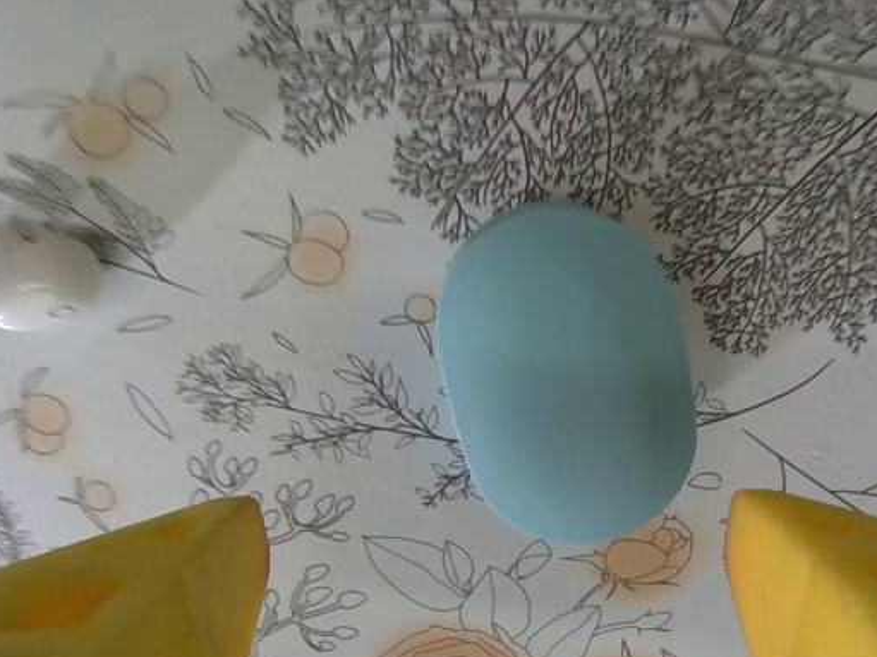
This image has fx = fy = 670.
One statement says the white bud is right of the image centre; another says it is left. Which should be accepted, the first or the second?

The second

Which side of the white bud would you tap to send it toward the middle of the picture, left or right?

Left

